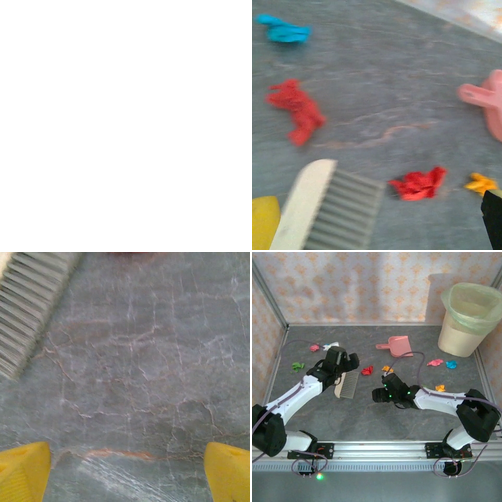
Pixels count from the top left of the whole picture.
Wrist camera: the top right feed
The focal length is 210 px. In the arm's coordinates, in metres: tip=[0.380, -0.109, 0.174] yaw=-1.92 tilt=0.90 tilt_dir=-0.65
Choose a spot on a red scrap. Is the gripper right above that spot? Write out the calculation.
Red scrap: at (419, 183)
Where the gripper would land: (333, 206)
Gap right in the picture ≈ 0.096 m
Gap up in the picture ≈ 0.025 m
Picture right, in the arm's axes = (cos(yaw), sin(yaw)) = (cos(-1.92), sin(-1.92)) = (-0.342, -0.940)
Picture up, in the arm's axes = (-sin(yaw), cos(yaw)) = (0.940, -0.342)
Move = gap right · picture right + gap up · picture up = 0.096 · (-0.342, -0.940) + 0.025 · (0.940, -0.342) = (-0.009, -0.099) m
Target = tip + move = (0.380, -0.109) + (-0.009, -0.099) = (0.371, -0.208) m
Length of the move = √((-0.009)² + (-0.099)²) = 0.099 m
Lined up (within 0.02 m)? 0.099 ≥ 0.02, so no
